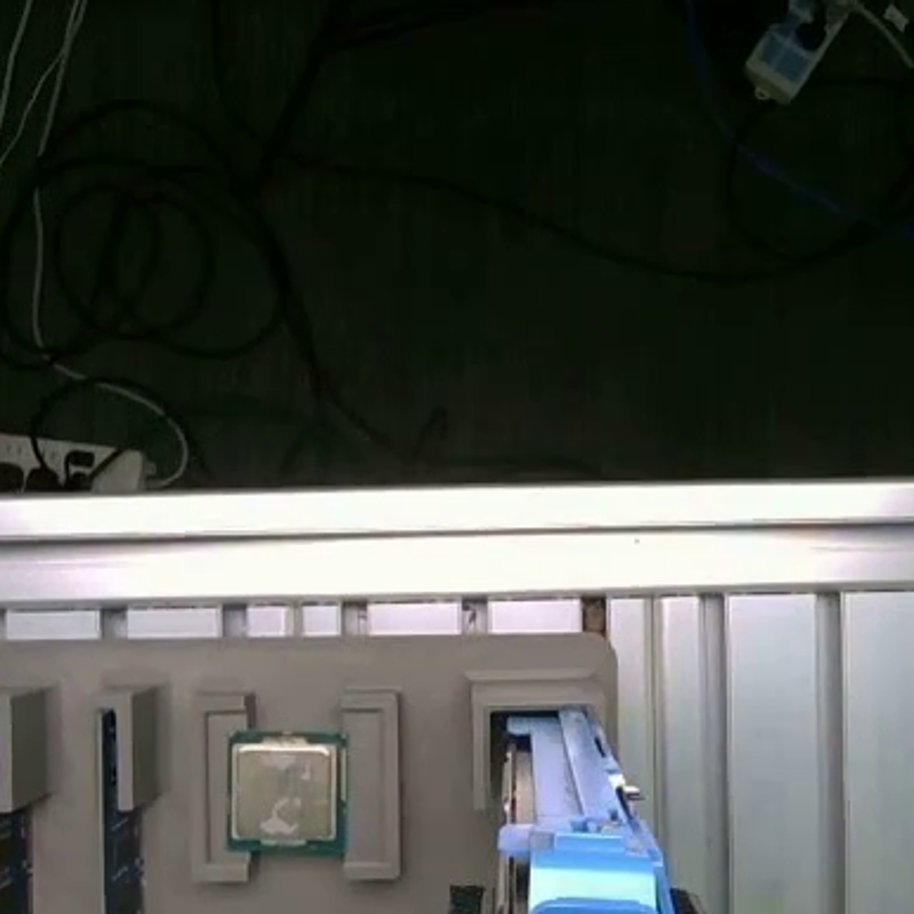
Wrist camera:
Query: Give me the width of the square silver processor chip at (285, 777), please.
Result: About 34 mm, judging by the image.
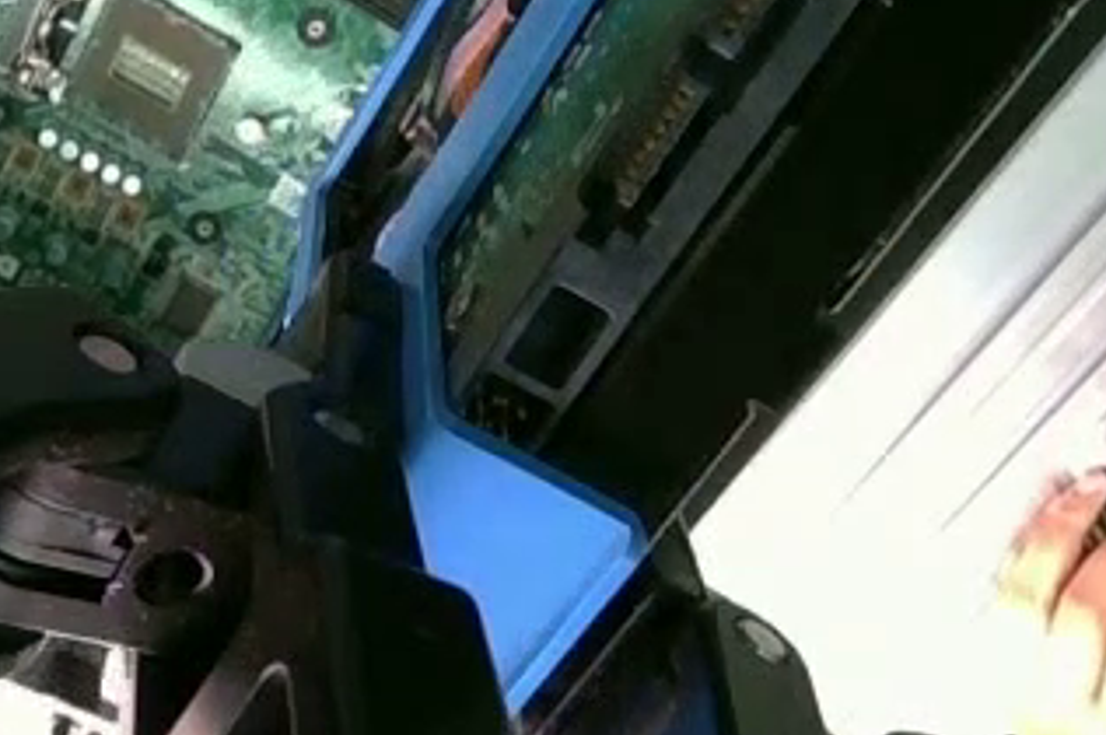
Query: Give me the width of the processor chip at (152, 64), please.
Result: About 40 mm, judging by the image.
